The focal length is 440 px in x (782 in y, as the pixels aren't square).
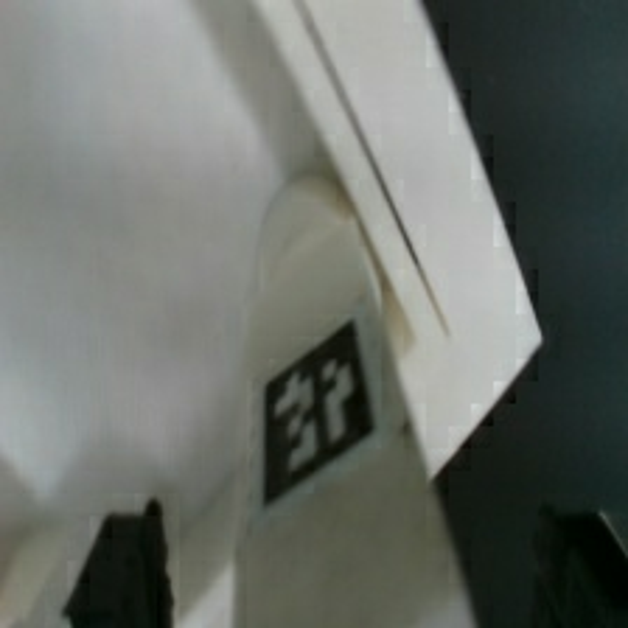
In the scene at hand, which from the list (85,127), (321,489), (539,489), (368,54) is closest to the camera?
(321,489)

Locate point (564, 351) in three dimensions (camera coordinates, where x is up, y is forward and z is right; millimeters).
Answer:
(-9, 167, 92)

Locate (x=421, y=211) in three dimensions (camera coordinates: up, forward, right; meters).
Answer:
(0.014, 0.115, 0.027)

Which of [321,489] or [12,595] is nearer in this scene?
[321,489]

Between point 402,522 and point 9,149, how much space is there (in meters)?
0.123

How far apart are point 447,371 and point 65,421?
122mm

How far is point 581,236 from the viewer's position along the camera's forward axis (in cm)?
15.5

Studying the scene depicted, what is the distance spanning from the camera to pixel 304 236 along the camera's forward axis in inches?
4.54

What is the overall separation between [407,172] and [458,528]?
0.348ft

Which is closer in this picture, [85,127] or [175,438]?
[85,127]

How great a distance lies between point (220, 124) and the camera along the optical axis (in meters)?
0.129

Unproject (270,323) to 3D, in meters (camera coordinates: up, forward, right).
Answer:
(-0.002, 0.102, -0.011)

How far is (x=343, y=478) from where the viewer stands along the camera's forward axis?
70mm

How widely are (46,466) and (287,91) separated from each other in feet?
0.354

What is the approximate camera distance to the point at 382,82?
105 mm

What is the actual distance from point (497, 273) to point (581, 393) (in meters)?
0.077

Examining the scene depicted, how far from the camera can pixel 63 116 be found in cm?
12.3

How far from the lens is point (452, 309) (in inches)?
4.84

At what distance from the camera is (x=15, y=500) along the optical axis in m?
0.152

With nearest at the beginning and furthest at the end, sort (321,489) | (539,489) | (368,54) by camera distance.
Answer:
(321,489) < (368,54) < (539,489)

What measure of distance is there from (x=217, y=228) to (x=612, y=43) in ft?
0.420

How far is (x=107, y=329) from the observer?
141mm

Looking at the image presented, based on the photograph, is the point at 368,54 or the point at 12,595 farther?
the point at 12,595
